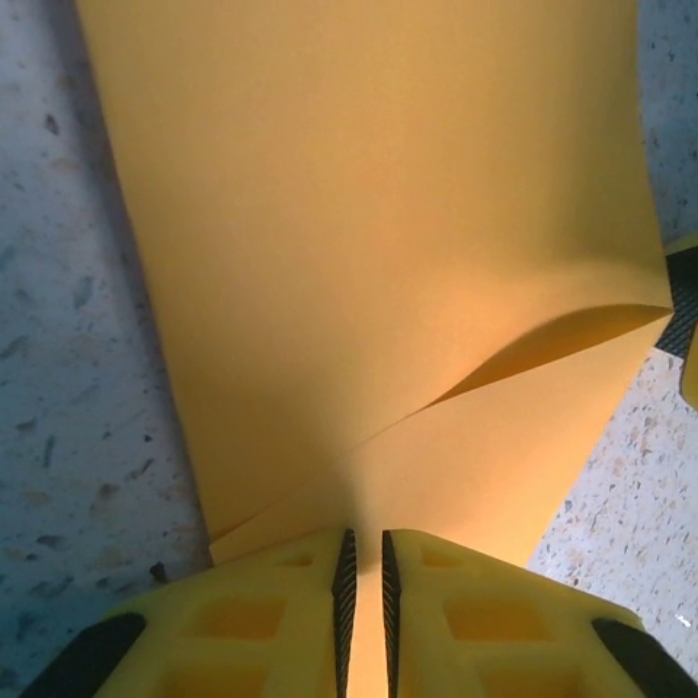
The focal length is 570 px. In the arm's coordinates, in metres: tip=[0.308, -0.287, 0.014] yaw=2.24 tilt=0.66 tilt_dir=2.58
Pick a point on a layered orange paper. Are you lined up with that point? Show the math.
Layered orange paper: at (390, 204)
Spot straight below the gripper: (363, 553)
Error right in the image: about 0.003 m
Error up in the image: about 0.056 m
Image right, in the arm's axes = (cos(yaw), sin(yaw)) = (cos(2.24), sin(2.24)) = (-0.620, 0.784)
Image up, in the arm's axes = (-sin(yaw), cos(yaw)) = (-0.784, -0.620)
Move = error right * image right + error up * image up = 0.003 * (-0.620, 0.784) + 0.056 * (-0.784, -0.620) = (-0.046, -0.032) m
New position = tip + move = (0.308, -0.287) + (-0.046, -0.032) = (0.262, -0.319) m
Length of the move = sqrt((-0.046)^2 + (-0.032)^2) = 0.056 m
Lined up (within 0.02 m)? 0.056 >= 0.02, so no
